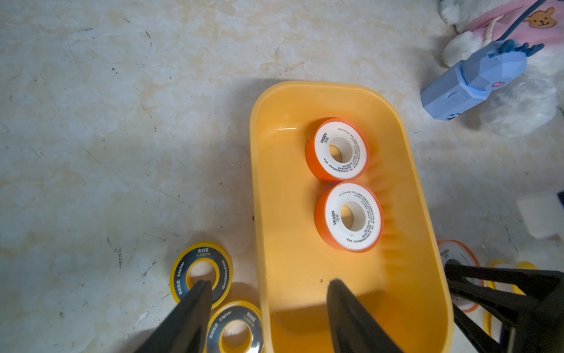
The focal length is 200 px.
Query: gripper axis vs the yellow-orange storage box at pixel (274, 171): inside 20 mm?
1: Yes
2: No
Result: 1
Query: how far do I still have to push forward to be even with the yellow-orange storage box at pixel (274, 171)
1: 144 mm
2: 289 mm
Result: 1
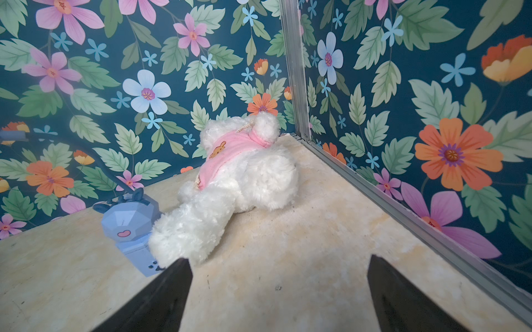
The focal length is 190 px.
Query: how far do I still have to push forward to be even with the blue gadget at pixel (129, 218)
1: 104 mm
2: 154 mm
3: 70 mm
4: 47 mm
Result: 1
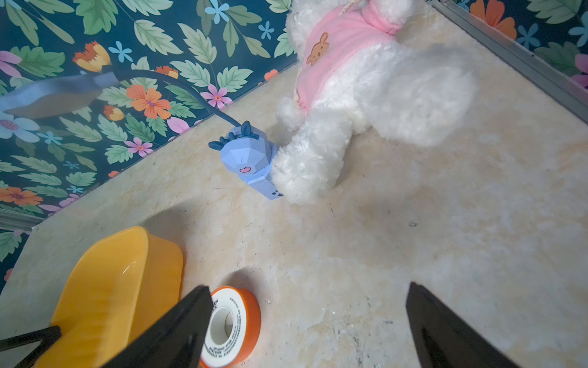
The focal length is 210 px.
Query: how far do I still have to push forward to be even with the white-faced roll at pixel (232, 325)
1: 76 mm
2: 40 mm
3: 143 mm
4: 271 mm
Result: 1
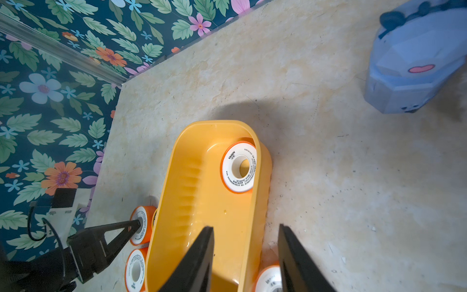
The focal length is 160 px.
Query: how far do I still have to push forward to be even with the storage box at pixel (192, 192)
1: 34 mm
2: 158 mm
3: 73 mm
Result: 2
